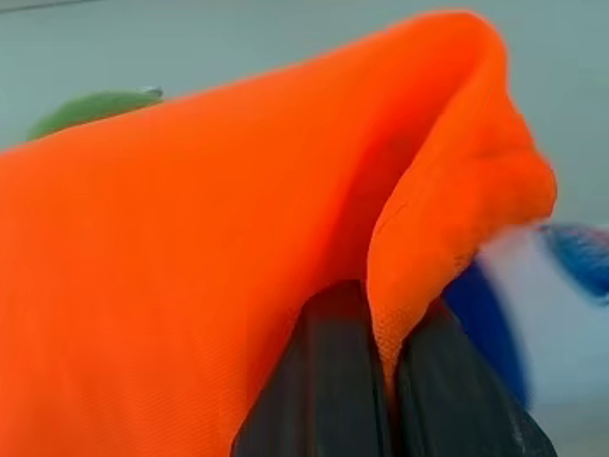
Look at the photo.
closer to viewer point 320,385 vs point 368,133	Point 320,385
range delta point 552,392 minus point 463,335	31 mm
camera range to point 509,350	98 mm
sensor-to-point 523,378 distance	99 mm
camera-to-point 247,366 distance	85 mm
true distance point 320,385 to point 463,335	17 mm
